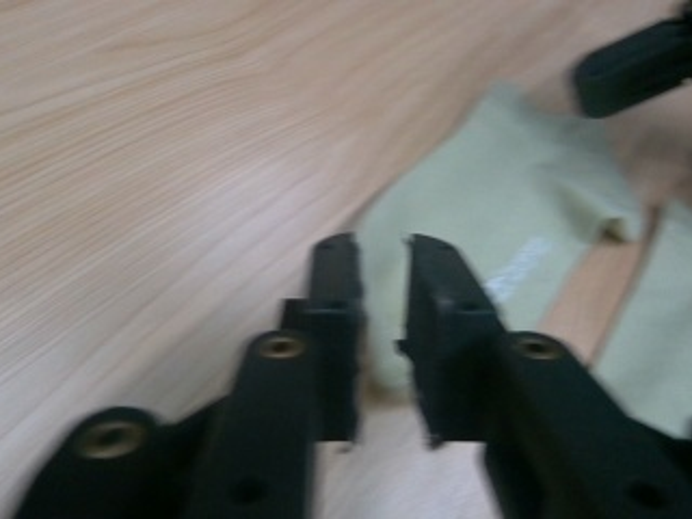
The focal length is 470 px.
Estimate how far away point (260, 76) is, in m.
0.207
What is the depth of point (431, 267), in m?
0.091
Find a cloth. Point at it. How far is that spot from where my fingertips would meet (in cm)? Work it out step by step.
Where the fingertips would meet: at (377, 291), depth ≈ 11.4 cm
Cloth: at (517, 191), depth ≈ 21.0 cm
Forward = object depth - fingertip depth = 21.0 - 11.4 = 9.6 cm
Right of the fingertips ≈ 7.1 cm
Down from the fingertips ≈ -3.8 cm
Total distance = √(forward² + right² + down²) = √(9.6² + 7.1² + (-3.8)²) = 12.5 cm
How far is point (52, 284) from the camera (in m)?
0.141
